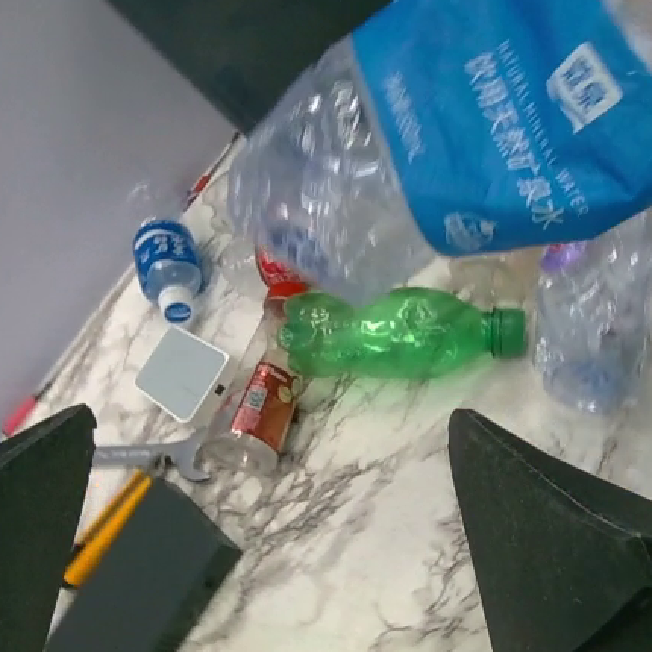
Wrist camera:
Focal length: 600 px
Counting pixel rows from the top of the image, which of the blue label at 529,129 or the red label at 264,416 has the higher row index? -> The red label
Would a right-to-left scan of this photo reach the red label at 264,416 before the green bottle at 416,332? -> No
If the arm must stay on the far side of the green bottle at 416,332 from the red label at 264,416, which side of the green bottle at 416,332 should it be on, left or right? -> Right
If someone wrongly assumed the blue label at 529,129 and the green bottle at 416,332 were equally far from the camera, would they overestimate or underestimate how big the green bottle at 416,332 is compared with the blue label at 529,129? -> Underestimate
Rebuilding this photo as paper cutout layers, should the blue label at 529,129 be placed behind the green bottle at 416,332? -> No
